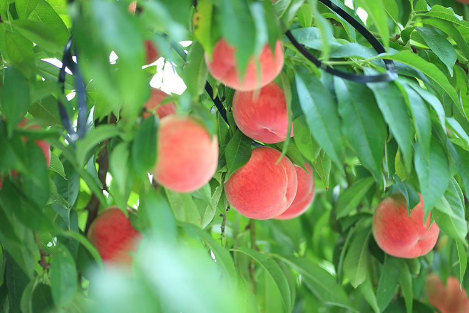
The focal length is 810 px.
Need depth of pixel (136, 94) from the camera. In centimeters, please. 77.4
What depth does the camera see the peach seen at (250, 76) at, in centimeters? 88.6
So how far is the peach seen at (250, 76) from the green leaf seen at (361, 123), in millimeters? 147
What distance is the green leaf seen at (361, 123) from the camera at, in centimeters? 93.4
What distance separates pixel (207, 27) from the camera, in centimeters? 86.3
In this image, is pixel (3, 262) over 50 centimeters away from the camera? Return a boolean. true
